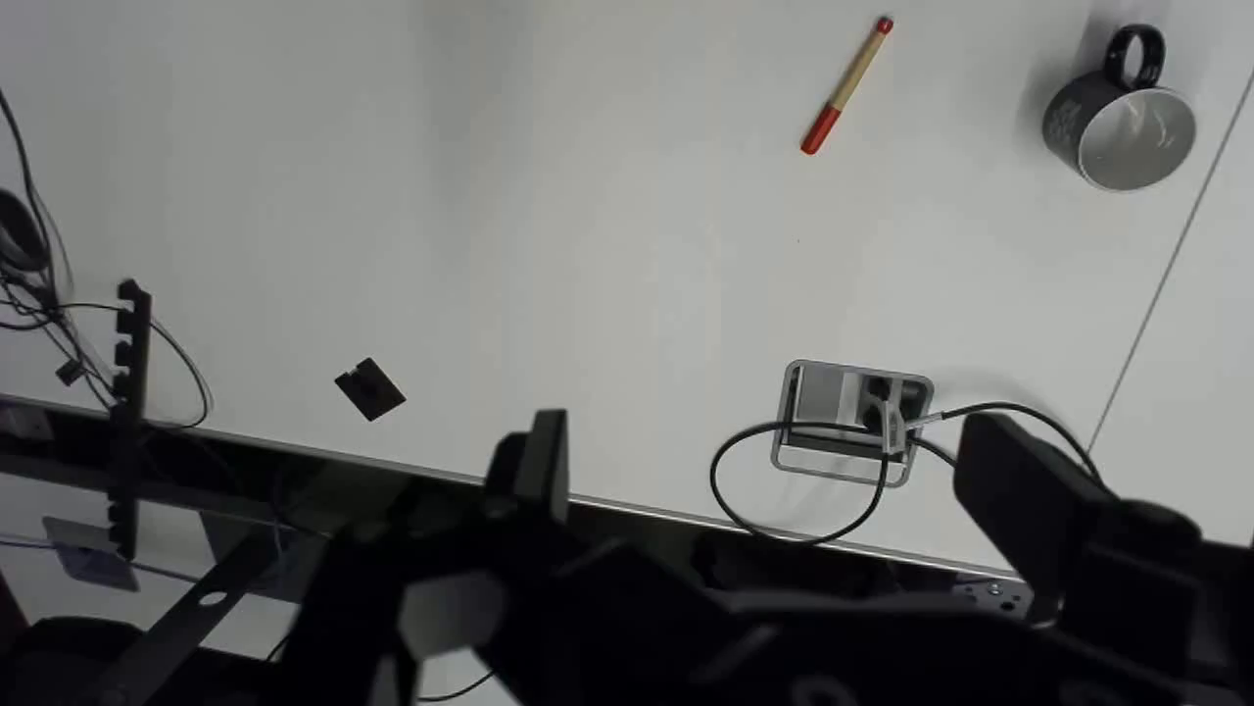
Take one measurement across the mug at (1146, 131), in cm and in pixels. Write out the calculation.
Real span: about 10.8 cm
Endpoints: (1088, 74), (1180, 164)
Apparent span = sqrt((1180 - 1088)^2 + (164 - 74)^2) = 129 px
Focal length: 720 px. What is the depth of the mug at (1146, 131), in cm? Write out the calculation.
Distance from the camera = focal length * real span / apparent span = 720 * 10.8 / 129 = 60.3 cm
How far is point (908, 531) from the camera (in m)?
0.918
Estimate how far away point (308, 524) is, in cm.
115.4
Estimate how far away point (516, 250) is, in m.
0.846
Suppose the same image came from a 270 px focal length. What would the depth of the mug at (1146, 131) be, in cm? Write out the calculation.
Distance from the camera = focal length * real span / apparent span = 270 * 10.8 / 129 = 22.6 cm
